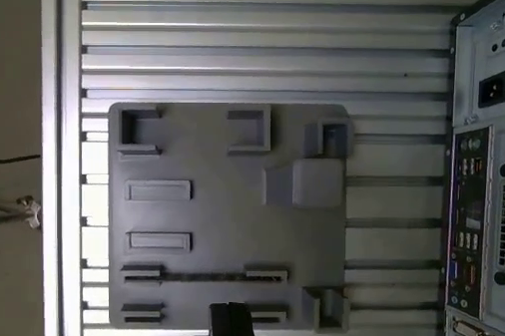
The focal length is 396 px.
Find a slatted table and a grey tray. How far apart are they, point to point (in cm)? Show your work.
Slatted table: pixel (275, 27), depth ≈ 35.9 cm
Grey tray: pixel (216, 218), depth ≈ 35.8 cm
Gap in the image plane ≈ 18.3 cm
Depth gap = 35.9 - 35.8 = 0.1 cm
Straight-line distance = √(gap in the image plane² + depth gap²) = √(18.3² + 0.1²) = 18.3 cm
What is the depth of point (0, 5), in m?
1.120
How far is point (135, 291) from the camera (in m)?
0.359
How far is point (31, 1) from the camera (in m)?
1.118
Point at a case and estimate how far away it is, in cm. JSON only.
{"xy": [480, 165], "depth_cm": 31.9}
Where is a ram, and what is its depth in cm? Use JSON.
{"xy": [205, 276], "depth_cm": 36.0}
